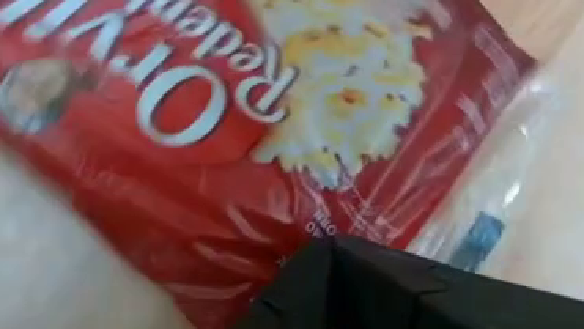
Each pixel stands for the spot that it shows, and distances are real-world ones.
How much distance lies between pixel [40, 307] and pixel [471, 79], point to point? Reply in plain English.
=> They're about 11.1 cm apart.
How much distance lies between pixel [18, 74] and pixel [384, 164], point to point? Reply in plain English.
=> They're about 7.8 cm apart.
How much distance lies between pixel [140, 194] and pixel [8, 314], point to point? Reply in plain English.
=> They're about 3.3 cm apart.
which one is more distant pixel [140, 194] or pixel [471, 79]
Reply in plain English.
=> It's pixel [471, 79].
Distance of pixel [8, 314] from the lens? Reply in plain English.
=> Maybe 9.3 cm.
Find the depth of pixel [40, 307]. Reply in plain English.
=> Somewhere near 9.6 cm.
